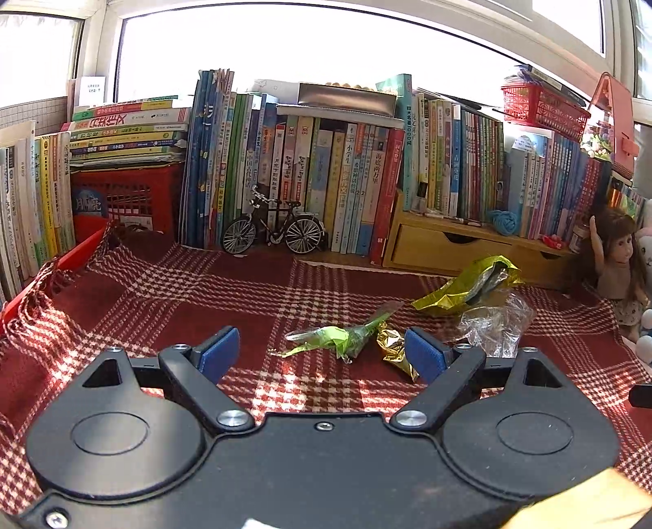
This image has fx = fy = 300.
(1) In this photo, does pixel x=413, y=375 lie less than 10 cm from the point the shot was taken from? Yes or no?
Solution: No
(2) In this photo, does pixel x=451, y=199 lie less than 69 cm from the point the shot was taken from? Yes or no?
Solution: Yes
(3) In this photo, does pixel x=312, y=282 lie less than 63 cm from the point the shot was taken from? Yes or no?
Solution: Yes
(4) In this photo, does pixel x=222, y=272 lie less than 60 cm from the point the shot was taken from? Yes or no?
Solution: Yes
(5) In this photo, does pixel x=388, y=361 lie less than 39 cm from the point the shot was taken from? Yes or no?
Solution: Yes
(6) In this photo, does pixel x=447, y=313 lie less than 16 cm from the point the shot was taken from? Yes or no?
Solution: No
